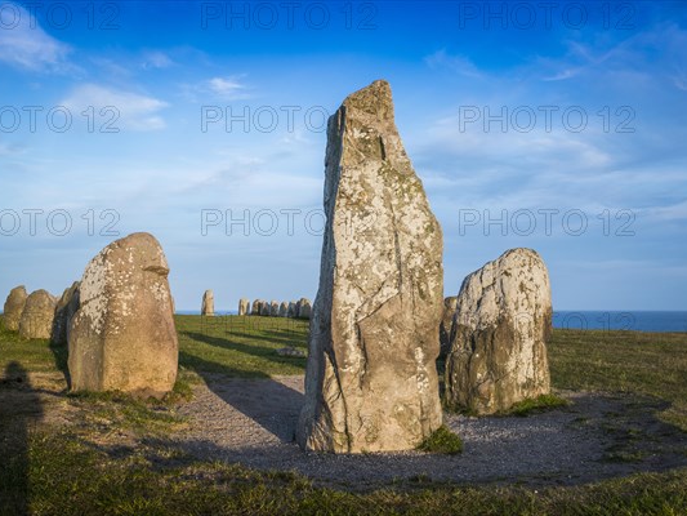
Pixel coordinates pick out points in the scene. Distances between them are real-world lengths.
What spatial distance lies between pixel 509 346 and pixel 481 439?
11.0ft

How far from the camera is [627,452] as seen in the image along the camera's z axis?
9958 mm

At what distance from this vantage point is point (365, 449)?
9.66 meters

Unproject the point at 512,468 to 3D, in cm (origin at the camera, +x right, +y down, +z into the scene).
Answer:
(236, 294, 898)

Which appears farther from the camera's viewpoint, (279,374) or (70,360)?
(279,374)

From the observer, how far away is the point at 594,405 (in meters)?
14.1

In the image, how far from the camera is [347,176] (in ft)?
33.1

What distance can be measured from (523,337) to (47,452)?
9813 mm

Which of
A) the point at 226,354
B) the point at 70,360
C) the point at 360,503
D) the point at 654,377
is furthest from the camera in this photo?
the point at 226,354

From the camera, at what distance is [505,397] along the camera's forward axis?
543 inches

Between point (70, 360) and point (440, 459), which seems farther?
point (70, 360)

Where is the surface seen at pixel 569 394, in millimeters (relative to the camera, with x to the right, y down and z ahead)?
(5482, 3307, 15667)

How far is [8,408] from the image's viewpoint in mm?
10980

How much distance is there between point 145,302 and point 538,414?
8.78 metres

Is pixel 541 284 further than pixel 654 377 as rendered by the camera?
No

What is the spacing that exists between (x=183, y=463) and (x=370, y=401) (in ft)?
9.65

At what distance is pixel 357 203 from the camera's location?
10.0 m

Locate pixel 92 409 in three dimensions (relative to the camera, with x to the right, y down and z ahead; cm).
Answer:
(-455, 274, 1145)

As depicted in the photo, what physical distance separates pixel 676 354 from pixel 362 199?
18.9 metres

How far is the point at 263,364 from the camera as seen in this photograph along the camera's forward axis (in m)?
20.7

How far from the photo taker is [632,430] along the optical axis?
37.3 feet

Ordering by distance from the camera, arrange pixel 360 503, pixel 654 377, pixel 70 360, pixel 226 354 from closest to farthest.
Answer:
1. pixel 360 503
2. pixel 70 360
3. pixel 654 377
4. pixel 226 354

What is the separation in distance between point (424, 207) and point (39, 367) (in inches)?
476
